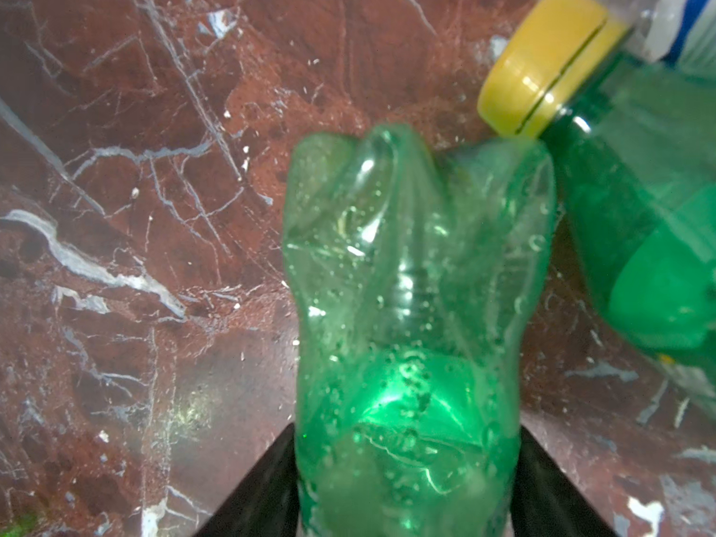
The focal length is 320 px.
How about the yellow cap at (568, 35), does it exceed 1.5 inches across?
No
